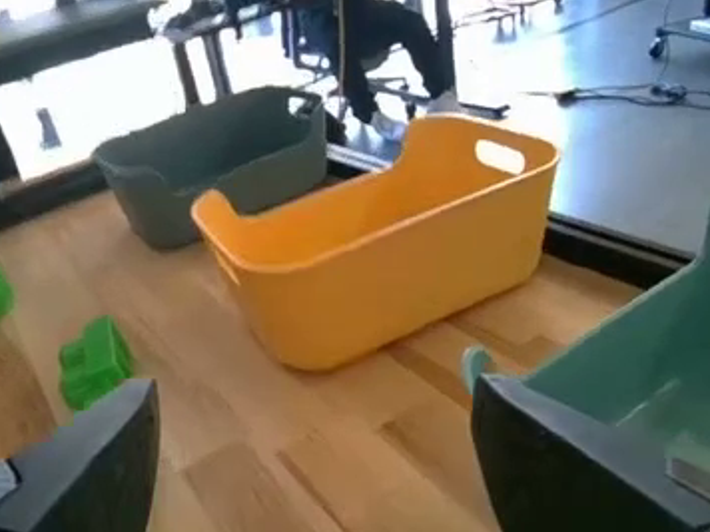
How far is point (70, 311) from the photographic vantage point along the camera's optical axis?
1.582ft

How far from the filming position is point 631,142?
281.5 centimetres

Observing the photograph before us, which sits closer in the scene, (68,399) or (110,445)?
(110,445)

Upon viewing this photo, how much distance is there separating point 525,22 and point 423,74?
1.360m

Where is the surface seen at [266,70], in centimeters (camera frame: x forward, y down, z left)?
(344.8, -103.8, 48.3)

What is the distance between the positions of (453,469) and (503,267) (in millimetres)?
140

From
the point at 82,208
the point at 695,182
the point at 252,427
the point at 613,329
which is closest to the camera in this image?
the point at 613,329

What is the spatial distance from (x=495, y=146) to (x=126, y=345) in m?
0.285

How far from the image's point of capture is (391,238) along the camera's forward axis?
13.41 inches

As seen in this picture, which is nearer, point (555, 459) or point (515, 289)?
point (555, 459)

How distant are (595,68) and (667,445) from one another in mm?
3710

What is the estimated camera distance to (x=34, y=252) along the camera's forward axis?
0.598 m

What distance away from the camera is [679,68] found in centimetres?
351.9

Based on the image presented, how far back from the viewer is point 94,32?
1.115 meters

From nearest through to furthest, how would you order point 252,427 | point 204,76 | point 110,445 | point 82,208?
point 110,445, point 252,427, point 82,208, point 204,76

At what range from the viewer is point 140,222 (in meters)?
0.533

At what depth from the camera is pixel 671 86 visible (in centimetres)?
329.4

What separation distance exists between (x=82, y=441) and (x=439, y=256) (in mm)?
300

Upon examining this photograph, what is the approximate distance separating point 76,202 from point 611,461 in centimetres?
72.7

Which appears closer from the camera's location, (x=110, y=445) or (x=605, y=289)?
(x=110, y=445)

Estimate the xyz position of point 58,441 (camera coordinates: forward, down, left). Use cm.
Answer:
(7.6, 2.2, 3.7)

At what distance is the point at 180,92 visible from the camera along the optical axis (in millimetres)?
2723

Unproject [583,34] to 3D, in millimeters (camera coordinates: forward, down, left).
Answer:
(4283, -1423, -1379)
